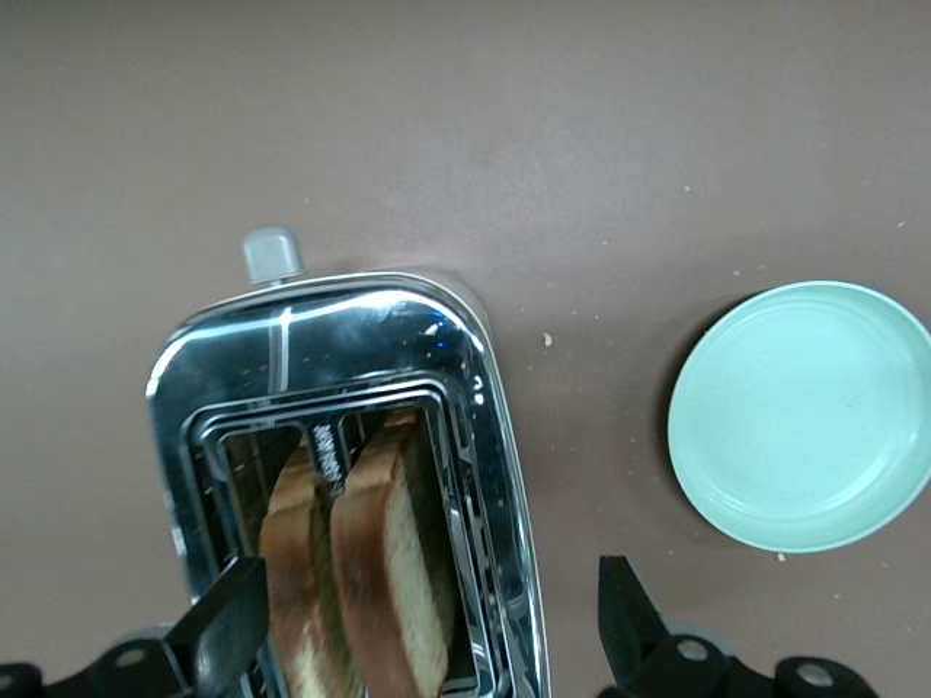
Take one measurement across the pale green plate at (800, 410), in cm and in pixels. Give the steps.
Actual size ≈ 19.8 cm
Edge pixels: (799, 284), (799, 551)
Size in pixels = 551 − 284 = 267 px
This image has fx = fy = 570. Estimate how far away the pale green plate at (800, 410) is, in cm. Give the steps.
Distance = focal length × actual size ÷ size in pixels = 570 × 19.8 ÷ 267 = 42.3 cm
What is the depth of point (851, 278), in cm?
40.5
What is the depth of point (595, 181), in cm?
39.5
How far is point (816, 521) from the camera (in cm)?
41.9
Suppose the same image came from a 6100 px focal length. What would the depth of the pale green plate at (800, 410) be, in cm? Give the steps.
Distance = focal length × actual size ÷ size in pixels = 6100 × 19.8 ÷ 267 = 452.4 cm
